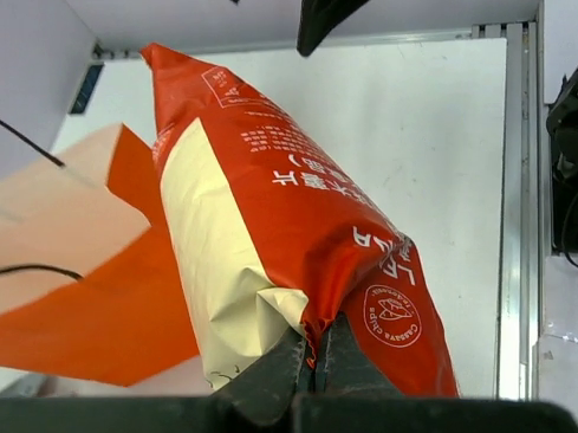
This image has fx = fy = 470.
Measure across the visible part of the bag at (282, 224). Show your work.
Physical size ≈ 7.9 cm
Endpoints: (174, 252), (372, 202)
Size in pixels = √((372 - 174)² + (252 - 202)²) = 204 px
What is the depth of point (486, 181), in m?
0.56
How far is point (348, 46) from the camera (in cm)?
69.4
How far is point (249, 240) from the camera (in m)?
0.15
